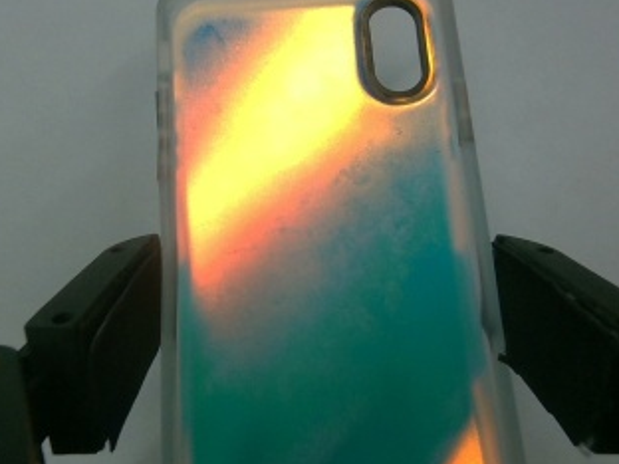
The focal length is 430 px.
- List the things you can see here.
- phone case, two black gripper fingers, grey surface
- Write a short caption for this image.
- Iridescent phone case between gripper fingers
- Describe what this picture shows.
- A phone case with a shiny yellow, orange and teal back and a clear frosted edge lies on a plain grey surface between two black gripper fingers.
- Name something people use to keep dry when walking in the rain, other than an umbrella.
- a raincoat
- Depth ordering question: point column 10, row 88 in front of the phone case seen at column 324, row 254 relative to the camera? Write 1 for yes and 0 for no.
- 0
